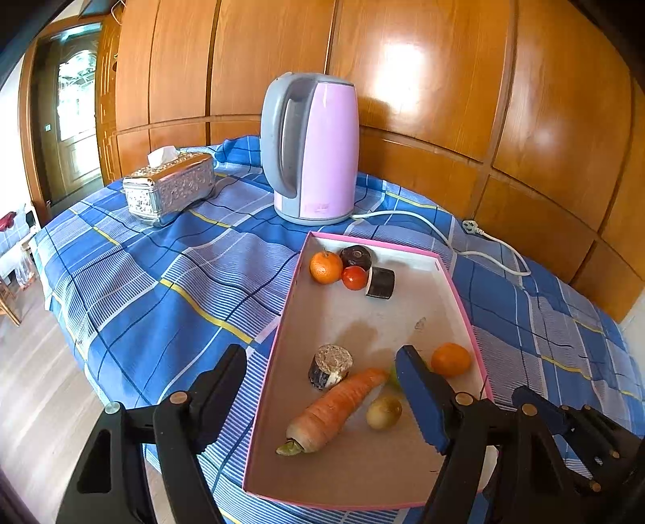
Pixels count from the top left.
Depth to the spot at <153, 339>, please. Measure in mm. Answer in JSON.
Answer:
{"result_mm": 198}
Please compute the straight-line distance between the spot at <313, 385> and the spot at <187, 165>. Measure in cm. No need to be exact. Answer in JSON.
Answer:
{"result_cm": 43}
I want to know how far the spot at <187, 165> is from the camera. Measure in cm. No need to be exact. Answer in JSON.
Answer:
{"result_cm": 38}
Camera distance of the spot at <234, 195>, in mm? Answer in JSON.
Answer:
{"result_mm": 464}
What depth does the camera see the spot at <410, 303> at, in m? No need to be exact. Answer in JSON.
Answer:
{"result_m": 0.28}
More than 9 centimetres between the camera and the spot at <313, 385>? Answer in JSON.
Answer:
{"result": true}
